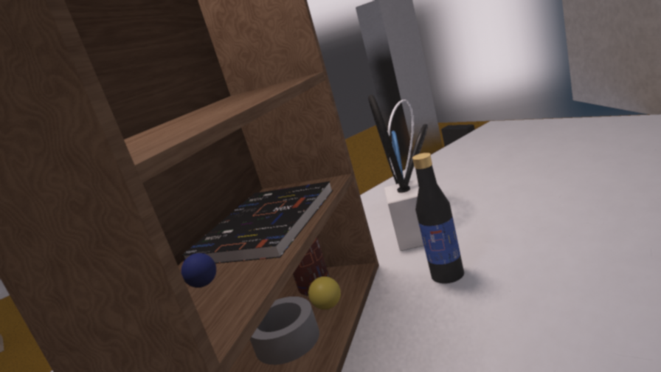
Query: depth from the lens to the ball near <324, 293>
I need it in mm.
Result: The z-distance from the camera to the ball near <324, 293> is 769 millimeters.
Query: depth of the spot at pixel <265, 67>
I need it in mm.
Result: The z-distance from the camera to the spot at pixel <265, 67> is 818 millimeters.
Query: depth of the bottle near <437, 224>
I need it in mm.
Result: The z-distance from the camera to the bottle near <437, 224> is 762 millimeters.
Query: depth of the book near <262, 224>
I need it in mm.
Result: The z-distance from the camera to the book near <262, 224> is 666 millimeters.
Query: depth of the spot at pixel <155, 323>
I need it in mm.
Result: The z-distance from the camera to the spot at pixel <155, 323> is 391 millimeters.
